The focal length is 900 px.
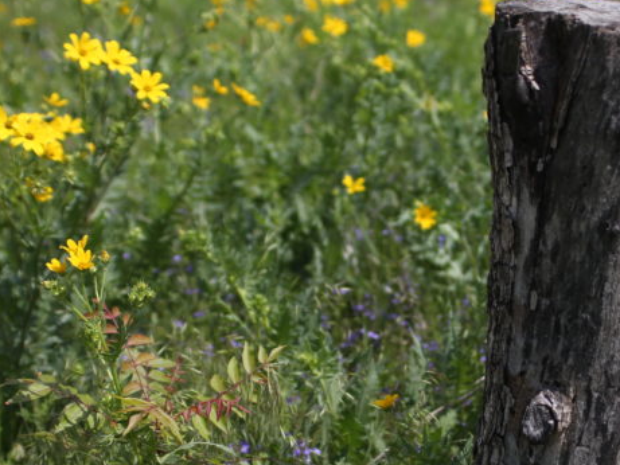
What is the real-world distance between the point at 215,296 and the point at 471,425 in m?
1.05

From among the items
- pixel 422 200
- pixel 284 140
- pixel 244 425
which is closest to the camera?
pixel 244 425

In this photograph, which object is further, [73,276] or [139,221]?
[139,221]

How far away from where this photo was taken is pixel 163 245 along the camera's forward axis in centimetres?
317

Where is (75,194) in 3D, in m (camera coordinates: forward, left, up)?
(3.23, 0.80, 0.13)

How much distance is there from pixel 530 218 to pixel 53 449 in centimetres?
146

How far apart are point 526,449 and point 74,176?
4.55 ft

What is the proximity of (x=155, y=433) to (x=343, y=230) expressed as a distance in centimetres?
153

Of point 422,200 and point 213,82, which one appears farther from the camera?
point 213,82

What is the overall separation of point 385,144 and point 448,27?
212cm

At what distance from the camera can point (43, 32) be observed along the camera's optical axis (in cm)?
645

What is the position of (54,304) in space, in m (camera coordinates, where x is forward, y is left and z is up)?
(2.87, 0.78, -0.23)

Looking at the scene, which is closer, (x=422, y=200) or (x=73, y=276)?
(x=73, y=276)

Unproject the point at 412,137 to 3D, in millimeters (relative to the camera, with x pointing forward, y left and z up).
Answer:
(3892, -444, 407)

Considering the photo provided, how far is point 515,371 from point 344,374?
82 centimetres

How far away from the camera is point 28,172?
2572 mm

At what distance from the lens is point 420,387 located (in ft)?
7.38

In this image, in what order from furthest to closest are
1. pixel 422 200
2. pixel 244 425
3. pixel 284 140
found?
pixel 284 140, pixel 422 200, pixel 244 425

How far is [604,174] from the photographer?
1495mm

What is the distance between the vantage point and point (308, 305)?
119 inches

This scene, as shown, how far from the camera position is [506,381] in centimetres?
165

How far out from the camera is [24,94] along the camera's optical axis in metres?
3.65

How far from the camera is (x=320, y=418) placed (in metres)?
2.22
